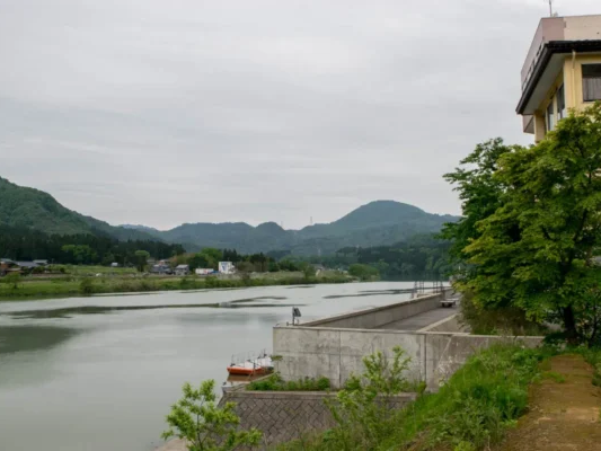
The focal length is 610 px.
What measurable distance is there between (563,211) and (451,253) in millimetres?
10091

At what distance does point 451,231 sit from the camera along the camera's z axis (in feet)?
73.1

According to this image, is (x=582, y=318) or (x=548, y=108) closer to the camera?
(x=582, y=318)

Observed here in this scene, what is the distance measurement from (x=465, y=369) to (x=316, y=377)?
25.7 ft

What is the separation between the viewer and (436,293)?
4631 centimetres

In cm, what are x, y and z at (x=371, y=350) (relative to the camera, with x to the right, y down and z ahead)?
(207, 362, 1755)

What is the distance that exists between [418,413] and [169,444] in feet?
47.1

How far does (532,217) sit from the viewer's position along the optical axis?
12496 millimetres

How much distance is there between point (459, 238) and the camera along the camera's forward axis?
21.6m

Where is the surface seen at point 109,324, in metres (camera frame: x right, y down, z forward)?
(-20.05, 10.39, 64.00)

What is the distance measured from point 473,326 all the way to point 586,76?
8.84 m

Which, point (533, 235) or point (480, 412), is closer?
point (480, 412)

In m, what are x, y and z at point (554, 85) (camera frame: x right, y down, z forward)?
(9.24, -5.11, 21.92)

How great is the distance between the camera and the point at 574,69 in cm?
1922

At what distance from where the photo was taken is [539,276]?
12.0 m

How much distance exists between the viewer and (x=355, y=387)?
32.3 feet

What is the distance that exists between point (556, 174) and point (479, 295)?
3.09m

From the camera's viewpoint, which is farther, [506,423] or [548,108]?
[548,108]

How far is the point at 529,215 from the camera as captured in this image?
12505mm

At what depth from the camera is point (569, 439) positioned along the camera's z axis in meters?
6.51

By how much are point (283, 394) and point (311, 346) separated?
168cm

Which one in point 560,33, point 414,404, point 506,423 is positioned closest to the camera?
point 506,423

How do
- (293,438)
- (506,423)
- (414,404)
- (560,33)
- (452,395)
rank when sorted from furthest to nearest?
(560,33), (293,438), (414,404), (452,395), (506,423)
